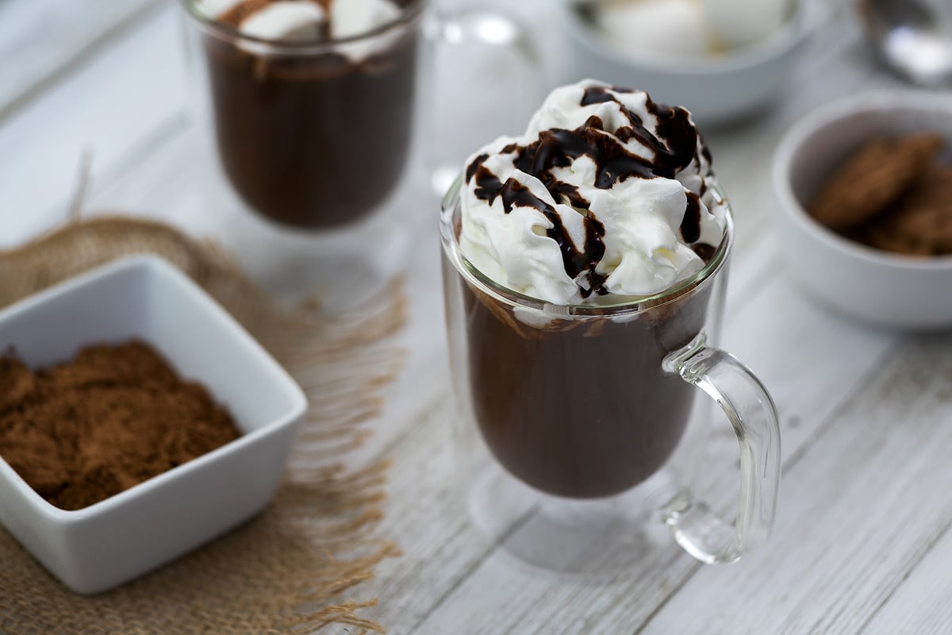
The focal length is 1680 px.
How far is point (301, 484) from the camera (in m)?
0.571
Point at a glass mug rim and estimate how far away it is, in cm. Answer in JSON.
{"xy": [574, 309], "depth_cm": 46.8}
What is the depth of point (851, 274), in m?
0.603
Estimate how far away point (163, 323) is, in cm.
59.0
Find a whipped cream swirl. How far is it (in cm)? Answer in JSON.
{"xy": [593, 200], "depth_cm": 46.9}
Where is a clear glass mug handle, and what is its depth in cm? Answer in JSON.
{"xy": [753, 456], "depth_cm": 48.8}
